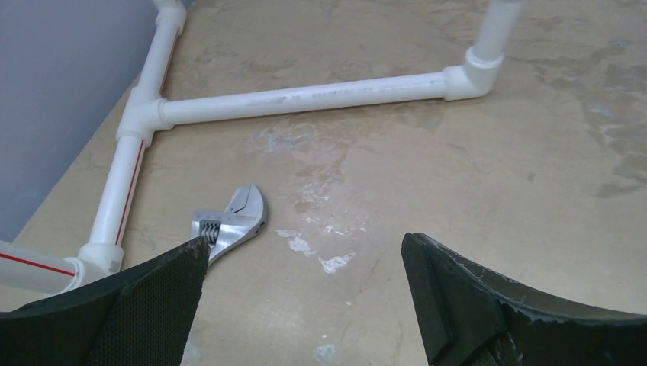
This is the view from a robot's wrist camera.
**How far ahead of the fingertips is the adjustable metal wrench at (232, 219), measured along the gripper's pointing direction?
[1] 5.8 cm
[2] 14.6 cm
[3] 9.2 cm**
3

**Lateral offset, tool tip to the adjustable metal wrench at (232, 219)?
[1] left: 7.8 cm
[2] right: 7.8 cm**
1

